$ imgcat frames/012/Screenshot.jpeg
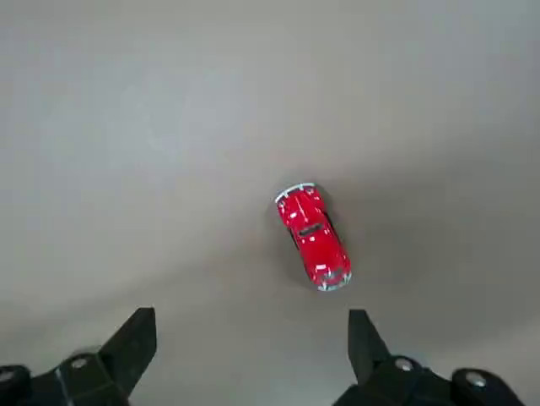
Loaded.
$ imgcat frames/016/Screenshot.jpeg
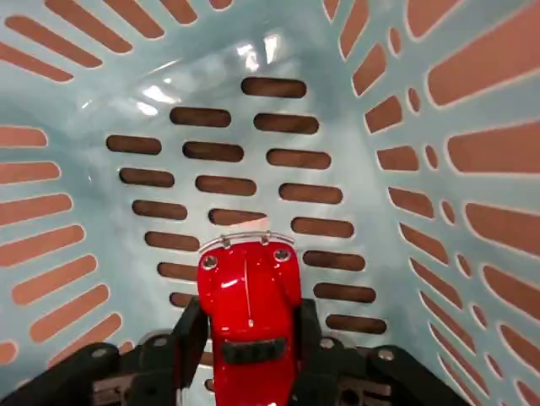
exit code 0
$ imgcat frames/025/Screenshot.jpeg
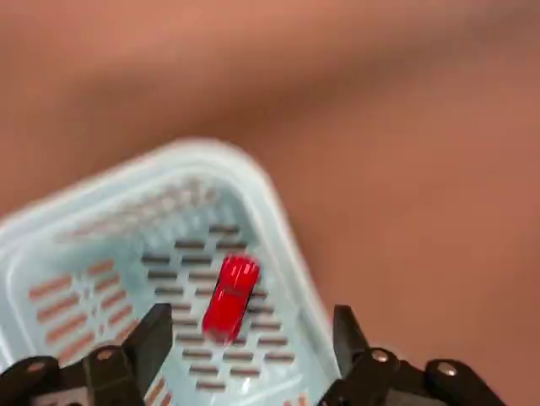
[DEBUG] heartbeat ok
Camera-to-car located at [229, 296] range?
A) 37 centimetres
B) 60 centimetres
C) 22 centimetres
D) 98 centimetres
A)

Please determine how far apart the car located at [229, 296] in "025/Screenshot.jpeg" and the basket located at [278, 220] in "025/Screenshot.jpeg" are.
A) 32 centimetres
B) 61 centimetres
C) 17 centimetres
C)

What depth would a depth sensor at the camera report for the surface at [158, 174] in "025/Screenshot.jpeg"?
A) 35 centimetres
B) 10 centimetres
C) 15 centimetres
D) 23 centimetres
D)

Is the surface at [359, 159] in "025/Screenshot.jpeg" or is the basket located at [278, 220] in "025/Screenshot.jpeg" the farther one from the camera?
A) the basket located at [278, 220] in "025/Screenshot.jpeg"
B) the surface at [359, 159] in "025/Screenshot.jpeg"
B)

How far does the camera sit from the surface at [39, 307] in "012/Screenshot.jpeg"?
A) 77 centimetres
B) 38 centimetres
B)

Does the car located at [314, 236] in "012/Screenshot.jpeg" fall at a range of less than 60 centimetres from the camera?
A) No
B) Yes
B)

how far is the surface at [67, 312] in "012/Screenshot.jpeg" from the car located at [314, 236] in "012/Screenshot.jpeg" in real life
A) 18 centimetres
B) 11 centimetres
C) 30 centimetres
C)

